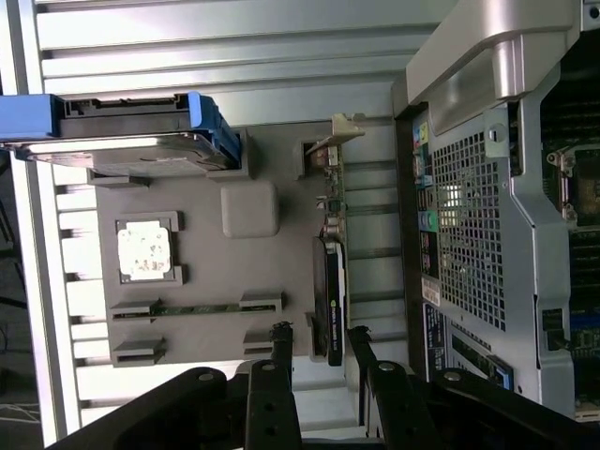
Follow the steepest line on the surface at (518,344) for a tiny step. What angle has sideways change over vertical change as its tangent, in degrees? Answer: Approximately 0 degrees
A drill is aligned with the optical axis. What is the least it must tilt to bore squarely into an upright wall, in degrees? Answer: Approximately 88 degrees
